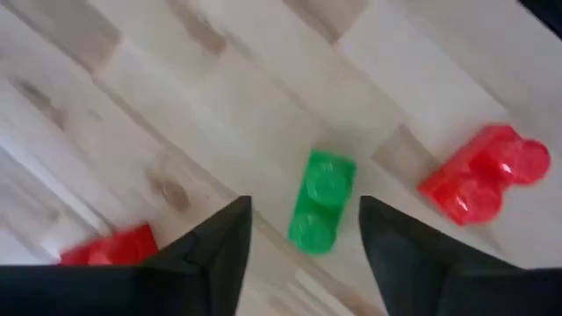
Q1. distance from camera to the surface at column 59, row 232 in mm? No need to be exact.
A1. 224 mm

Q2. What's the camera's distance to the surface at column 387, row 149 in mm? No need to be exact.
A2. 195 mm

Q3. I want to know how far the small green brick near column 320, row 202 is from the camera. In mm, please. No need to be exact.
A3. 169 mm

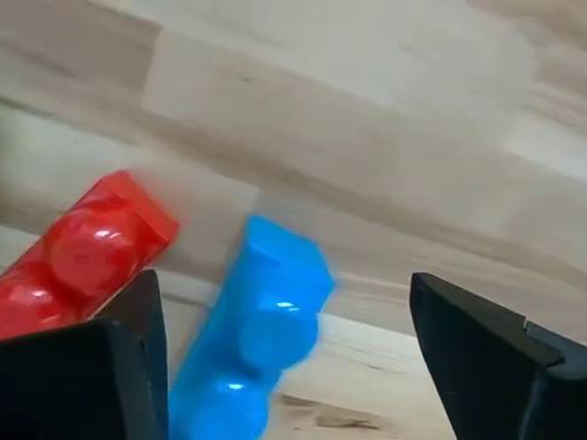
Q4. distance from camera to the red block near column 70, row 271 in mm? No need to be exact.
A4. 127 mm

Q5. What's the camera's distance to the surface at column 38, row 62 in mm? No need to be exact.
A5. 138 mm

Q6. I want to know how far the surface at column 363, row 133 is from the camera. In mm, please. No need to be exact.
A6. 154 mm

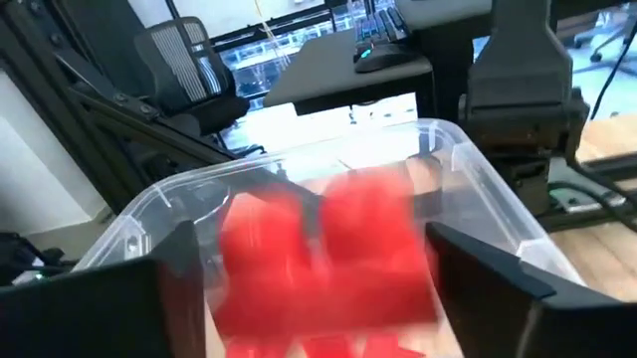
Q7. distance from camera to the blurred red block near column 328, row 260 in mm? No need to be exact.
A7. 111 mm

Q8. What's the camera's distance to the surface at column 586, row 316 in mm? No need to be exact.
A8. 52 mm

Q9. I want to know how far the surface at column 175, row 98 is from the camera. In mm, please. No need to be exact.
A9. 2085 mm

